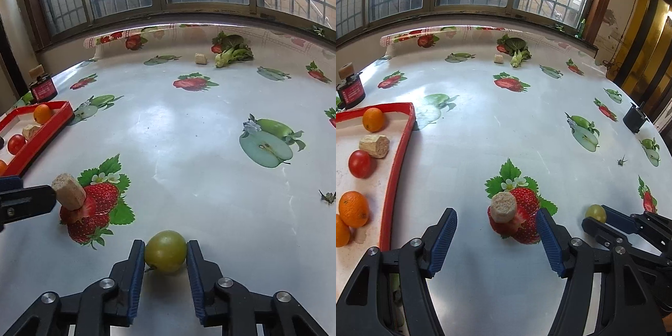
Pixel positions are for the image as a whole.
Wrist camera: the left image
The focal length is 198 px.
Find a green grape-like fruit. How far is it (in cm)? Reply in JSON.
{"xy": [166, 252], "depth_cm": 11.1}
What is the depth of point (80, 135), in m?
0.233
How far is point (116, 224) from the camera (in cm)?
15.0
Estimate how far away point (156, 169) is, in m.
0.179
